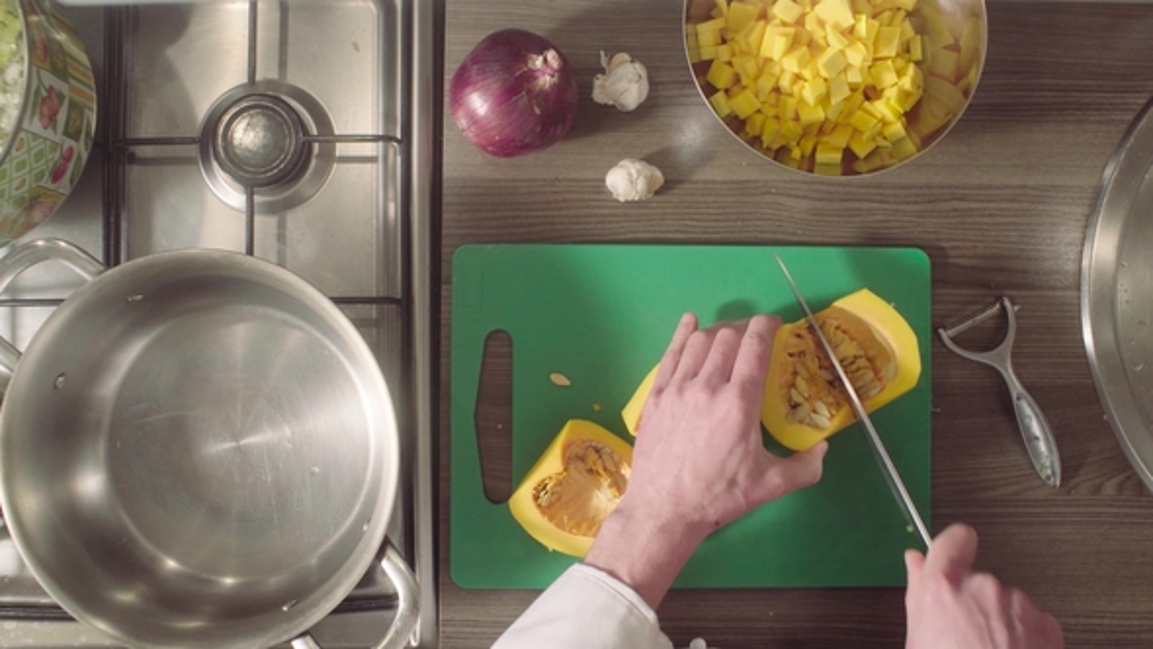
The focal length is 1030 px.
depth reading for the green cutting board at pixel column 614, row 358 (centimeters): 76.0
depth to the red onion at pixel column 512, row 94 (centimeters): 70.0
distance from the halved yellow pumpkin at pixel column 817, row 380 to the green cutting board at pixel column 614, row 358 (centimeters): 14.7
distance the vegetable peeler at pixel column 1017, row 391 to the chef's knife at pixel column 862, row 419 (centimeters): 12.7
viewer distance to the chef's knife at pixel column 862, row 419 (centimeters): 72.3
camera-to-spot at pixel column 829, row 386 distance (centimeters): 73.8
